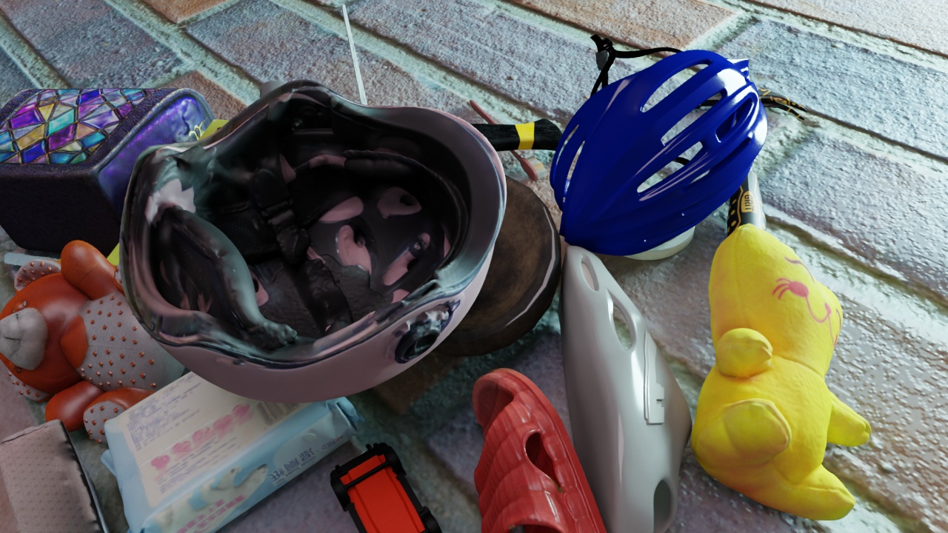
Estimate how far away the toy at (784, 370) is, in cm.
48.8
